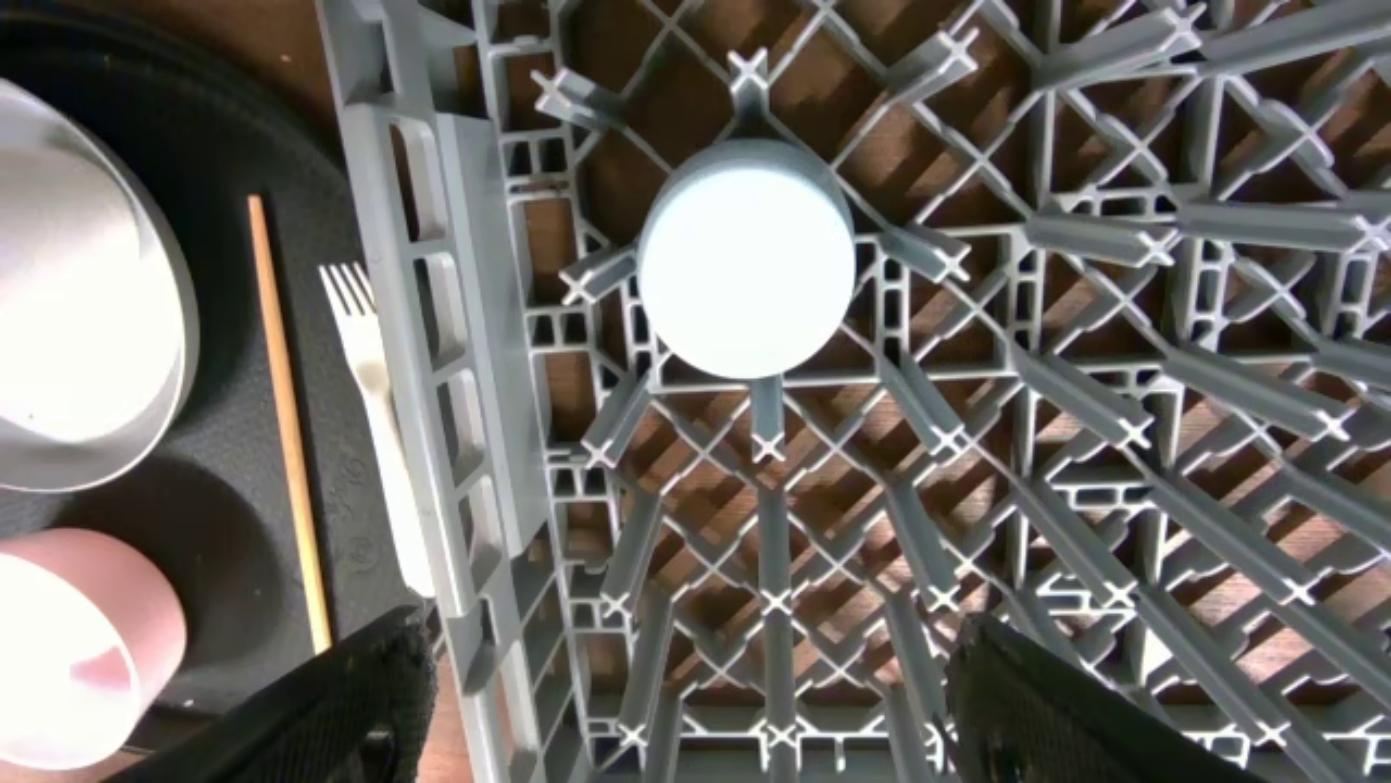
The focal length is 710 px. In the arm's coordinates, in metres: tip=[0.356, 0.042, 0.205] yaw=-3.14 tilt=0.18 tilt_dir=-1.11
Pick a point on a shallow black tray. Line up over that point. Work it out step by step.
Shallow black tray: pixel (201, 131)
Where the gripper would land: (733, 346)
Gap right in the image ≈ -0.225 m
Gap up in the image ≈ 0.085 m
Image right, in the arm's axes = (cos(yaw), sin(yaw)) = (cos(-3.14), sin(-3.14)) = (-1.000, -0.002)
Image up, in the arm's axes = (-sin(yaw), cos(yaw)) = (0.002, -1.000)
Move = gap right × image right + gap up × image up = -0.225 × (-1.000, -0.002) + 0.085 × (0.002, -1.000) = (0.225, -0.085) m
New position = tip + move = (0.356, 0.042) + (0.225, -0.085) = (0.581, -0.043) m
Length of the move = √(0.225² + (-0.085)²) = 0.241 m
Lined up to begin with (within 0.02 m)? 0.241 ≥ 0.02, so no
